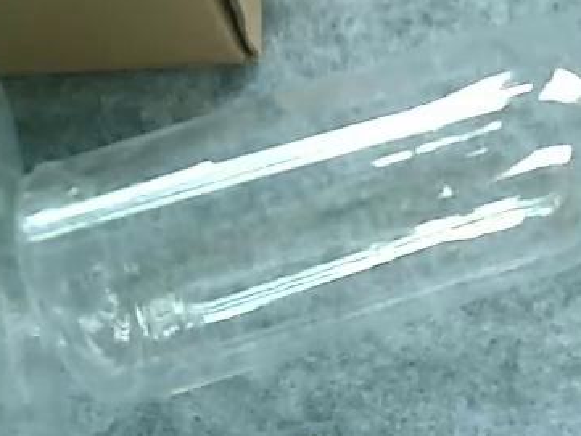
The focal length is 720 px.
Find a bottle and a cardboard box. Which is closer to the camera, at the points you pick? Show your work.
Bottle: at (198, 250), depth ≈ 14.3 cm
Cardboard box: at (41, 2), depth ≈ 11.8 cm
Compare the depths: 11.8 < 14.3
Closer: cardboard box
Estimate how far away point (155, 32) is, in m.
0.131
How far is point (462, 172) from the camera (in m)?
0.142
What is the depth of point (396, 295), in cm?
14.0
